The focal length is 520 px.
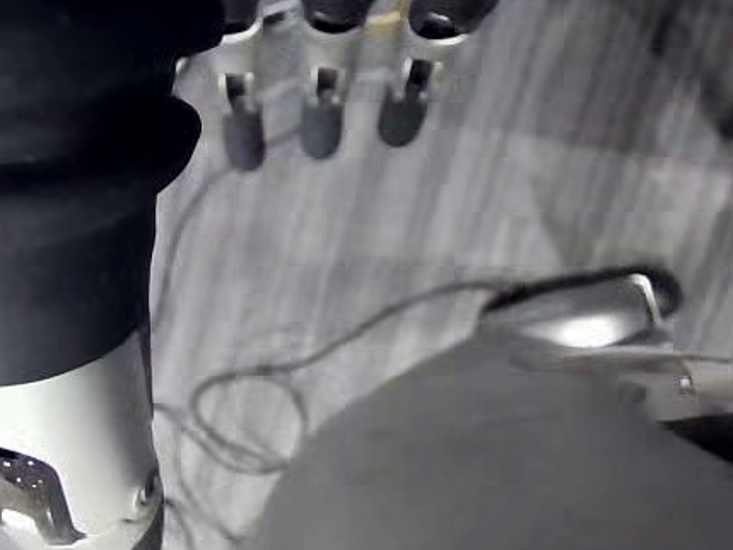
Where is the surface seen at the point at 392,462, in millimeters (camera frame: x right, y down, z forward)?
(6, 44, 123)

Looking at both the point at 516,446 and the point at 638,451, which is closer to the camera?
the point at 516,446

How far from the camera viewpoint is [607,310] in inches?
22.18

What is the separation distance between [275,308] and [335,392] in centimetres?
13.4

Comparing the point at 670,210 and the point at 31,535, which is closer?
the point at 31,535

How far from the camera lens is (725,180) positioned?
0.55 metres

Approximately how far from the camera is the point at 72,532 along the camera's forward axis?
0.08 m

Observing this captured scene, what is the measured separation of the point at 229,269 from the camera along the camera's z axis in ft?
2.29

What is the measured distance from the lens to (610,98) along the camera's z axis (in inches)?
22.65

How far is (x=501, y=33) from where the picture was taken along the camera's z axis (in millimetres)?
604

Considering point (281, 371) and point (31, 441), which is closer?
point (31, 441)

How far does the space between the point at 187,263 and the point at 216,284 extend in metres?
0.06

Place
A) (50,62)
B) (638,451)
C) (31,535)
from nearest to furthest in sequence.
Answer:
1. (50,62)
2. (31,535)
3. (638,451)

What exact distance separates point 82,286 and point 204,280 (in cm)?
68.7

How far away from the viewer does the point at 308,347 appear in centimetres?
65.6

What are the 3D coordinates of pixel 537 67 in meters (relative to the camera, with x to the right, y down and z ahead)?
(0.193, -0.237, 0.595)

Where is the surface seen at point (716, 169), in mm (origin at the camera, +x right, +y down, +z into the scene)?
(359, -109, 553)

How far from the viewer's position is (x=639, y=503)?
4.69 inches

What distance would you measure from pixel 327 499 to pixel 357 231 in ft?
1.75

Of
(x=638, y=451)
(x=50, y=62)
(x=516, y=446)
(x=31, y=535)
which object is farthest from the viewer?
(x=638, y=451)

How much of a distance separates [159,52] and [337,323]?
610 mm

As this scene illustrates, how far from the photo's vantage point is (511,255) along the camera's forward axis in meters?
0.60

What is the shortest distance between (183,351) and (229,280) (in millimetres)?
120
